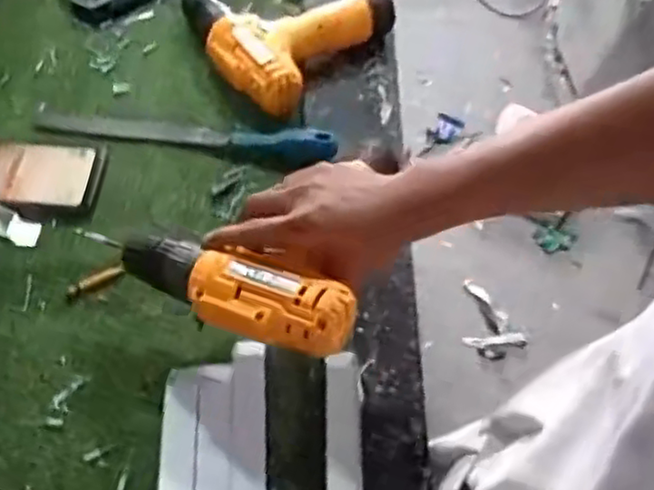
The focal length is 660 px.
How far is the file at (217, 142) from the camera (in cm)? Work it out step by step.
Edges: (39, 129), (338, 148)
Real span ≈ 29.9 cm
Span in pixels = √((338 - 39)² + (148 - 129)²) = 300 px
Depth = focal length × real span / span in pixels = 660 × 29.9 / 300 = 65.8 cm
